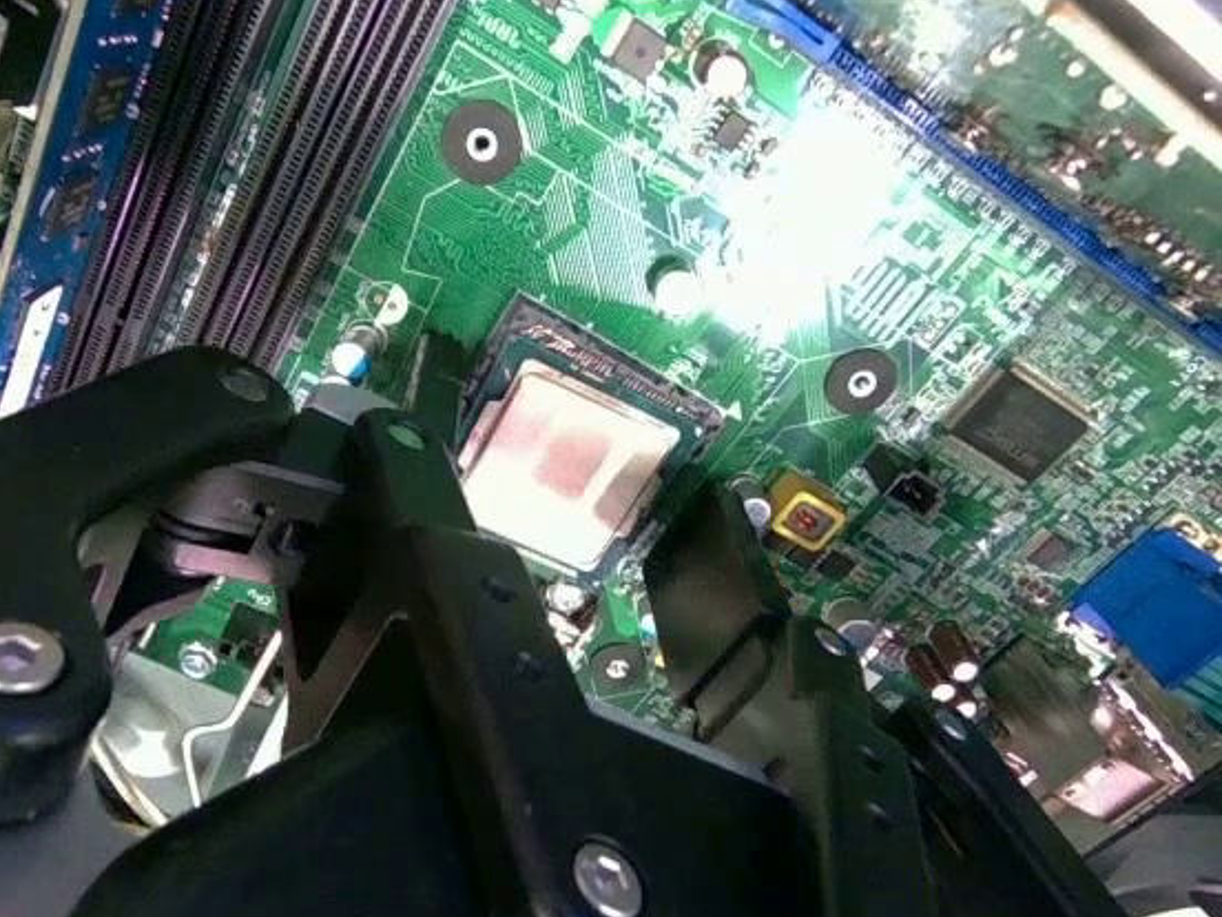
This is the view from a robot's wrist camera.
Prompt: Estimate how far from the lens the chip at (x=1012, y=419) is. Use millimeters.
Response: 153 millimetres

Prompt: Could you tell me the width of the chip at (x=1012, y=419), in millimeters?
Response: 16 millimetres

